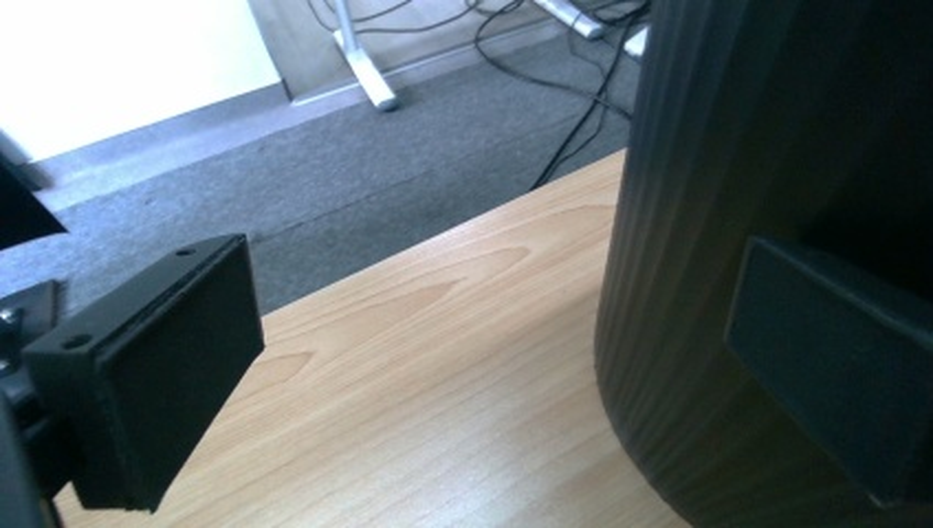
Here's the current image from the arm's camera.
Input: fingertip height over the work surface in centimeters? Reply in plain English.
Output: The drop is 14.3 cm.
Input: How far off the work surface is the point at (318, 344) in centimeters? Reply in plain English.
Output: It's 0.0 cm up.
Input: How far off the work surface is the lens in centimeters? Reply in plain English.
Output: The camera is at 23.7 cm.
